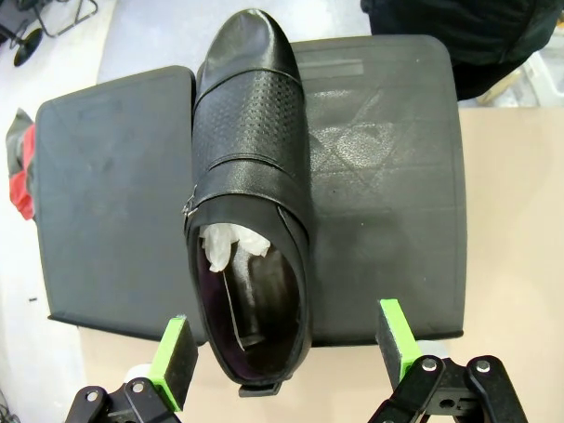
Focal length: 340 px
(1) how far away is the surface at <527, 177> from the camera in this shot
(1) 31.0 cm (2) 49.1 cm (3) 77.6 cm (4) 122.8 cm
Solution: 1
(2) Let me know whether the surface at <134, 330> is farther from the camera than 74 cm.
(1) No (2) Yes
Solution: 1
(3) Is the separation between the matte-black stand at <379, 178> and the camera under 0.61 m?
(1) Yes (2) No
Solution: 1
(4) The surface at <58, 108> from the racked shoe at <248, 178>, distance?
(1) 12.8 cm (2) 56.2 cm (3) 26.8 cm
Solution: 3
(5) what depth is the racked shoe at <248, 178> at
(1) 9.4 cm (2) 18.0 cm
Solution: 2
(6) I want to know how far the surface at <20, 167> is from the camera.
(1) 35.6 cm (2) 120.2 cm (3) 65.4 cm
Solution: 3
